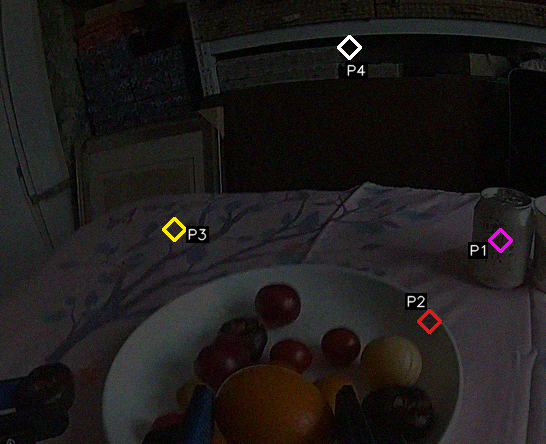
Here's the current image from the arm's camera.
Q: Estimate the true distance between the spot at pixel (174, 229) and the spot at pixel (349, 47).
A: approx. 91.4cm
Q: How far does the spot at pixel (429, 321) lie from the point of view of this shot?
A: approx. 28.3cm
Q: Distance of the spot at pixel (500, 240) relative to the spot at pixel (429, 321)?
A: approx. 12.4cm
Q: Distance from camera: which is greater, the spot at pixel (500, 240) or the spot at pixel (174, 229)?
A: the spot at pixel (174, 229)
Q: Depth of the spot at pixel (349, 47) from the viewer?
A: approx. 118.4cm
